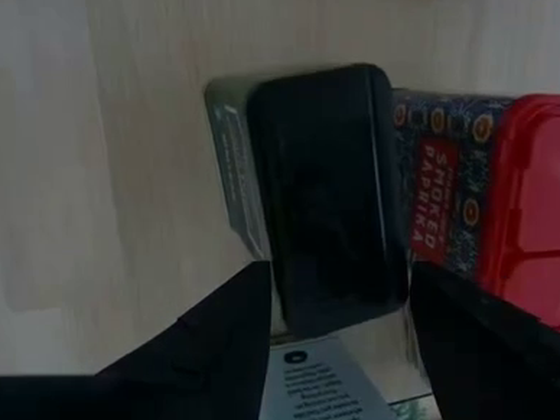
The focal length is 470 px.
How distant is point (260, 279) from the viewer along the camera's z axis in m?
0.094

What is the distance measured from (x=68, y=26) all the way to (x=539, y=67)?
0.252 metres

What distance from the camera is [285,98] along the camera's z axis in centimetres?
9.3

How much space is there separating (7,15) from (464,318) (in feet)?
0.962

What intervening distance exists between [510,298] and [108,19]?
26.5 cm

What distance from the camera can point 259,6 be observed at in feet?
0.532

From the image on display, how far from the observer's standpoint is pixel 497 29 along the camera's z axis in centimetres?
18.6

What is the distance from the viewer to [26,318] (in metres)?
0.315

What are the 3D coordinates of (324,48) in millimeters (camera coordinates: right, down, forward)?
(16, -60, 171)

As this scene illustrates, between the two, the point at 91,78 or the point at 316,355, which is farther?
the point at 91,78

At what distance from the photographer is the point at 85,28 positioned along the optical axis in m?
0.277

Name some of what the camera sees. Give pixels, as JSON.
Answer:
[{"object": "black-lidded tin", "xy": [322, 185]}]

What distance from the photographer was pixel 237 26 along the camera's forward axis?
162 mm

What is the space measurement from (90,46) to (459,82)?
21.3cm

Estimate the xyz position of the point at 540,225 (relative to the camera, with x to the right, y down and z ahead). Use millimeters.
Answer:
(65, 4, 115)

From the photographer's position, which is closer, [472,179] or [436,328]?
[436,328]

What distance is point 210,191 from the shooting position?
323 millimetres

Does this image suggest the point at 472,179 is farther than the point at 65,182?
No
